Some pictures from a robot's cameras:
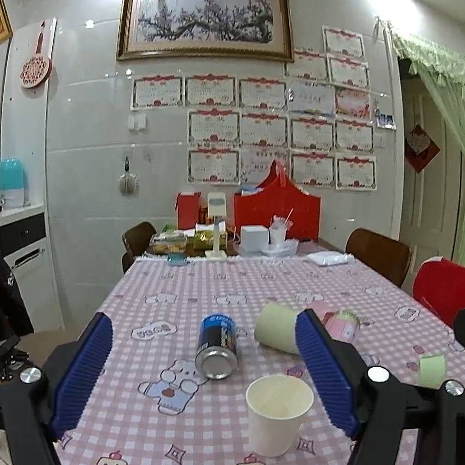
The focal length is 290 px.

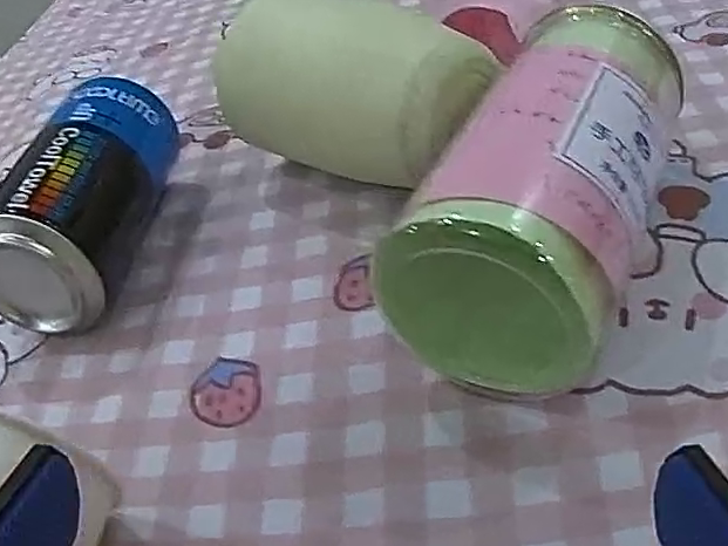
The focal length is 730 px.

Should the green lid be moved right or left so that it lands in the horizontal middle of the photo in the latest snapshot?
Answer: left
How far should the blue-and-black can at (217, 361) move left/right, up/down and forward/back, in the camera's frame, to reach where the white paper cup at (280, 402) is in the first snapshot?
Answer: 72 mm to the right, 13 mm down, 109 mm back
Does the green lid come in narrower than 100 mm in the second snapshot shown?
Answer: yes
